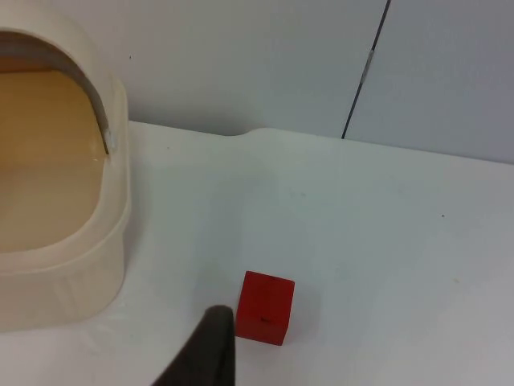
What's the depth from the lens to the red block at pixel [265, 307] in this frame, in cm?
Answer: Roughly 46.3cm from the viewpoint.
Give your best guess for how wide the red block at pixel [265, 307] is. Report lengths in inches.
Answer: Maybe 1.9in.
